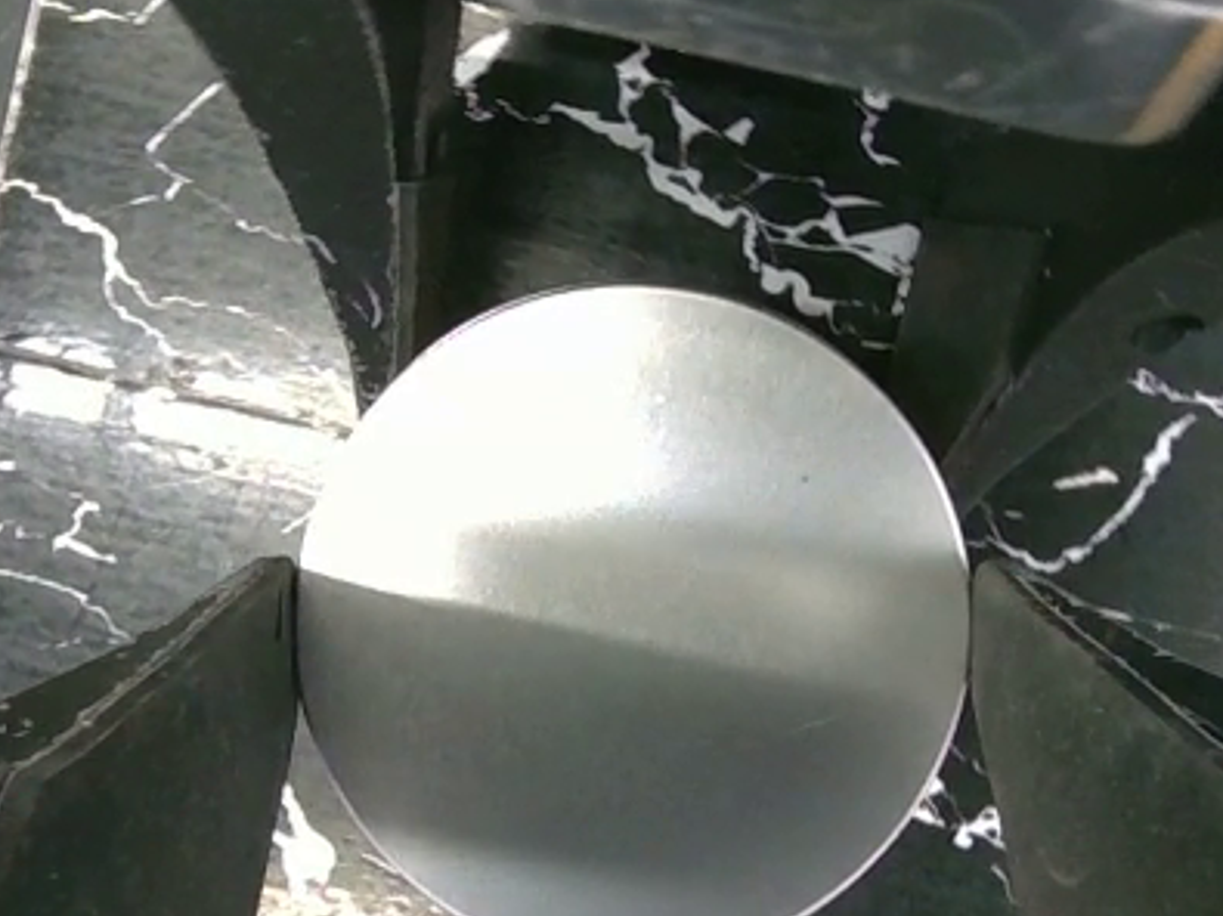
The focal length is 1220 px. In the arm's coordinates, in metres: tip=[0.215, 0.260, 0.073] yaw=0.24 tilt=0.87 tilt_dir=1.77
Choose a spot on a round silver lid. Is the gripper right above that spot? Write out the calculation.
Round silver lid: pixel (633, 567)
Spot straight below the gripper: (635, 591)
Gap right in the picture ≈ 0.000 m
Gap up in the picture ≈ 0.003 m
Picture right, in the arm's axes = (cos(yaw), sin(yaw)) = (cos(0.24), sin(0.24)) = (0.971, 0.238)
Picture up, in the arm's axes = (-sin(yaw), cos(yaw)) = (-0.238, 0.971)
Move = gap right × picture right + gap up × picture up = 0.000 × (0.971, 0.238) + 0.003 × (-0.238, 0.971) = (-0.001, 0.003) m
New position = tip + move = (0.215, 0.260) + (-0.001, 0.003) = (0.214, 0.263) m
Length of the move = √((-0.001)² + 0.003²) = 0.003 m
Lined up (within 0.02 m)? 0.003 < 0.02, so yes
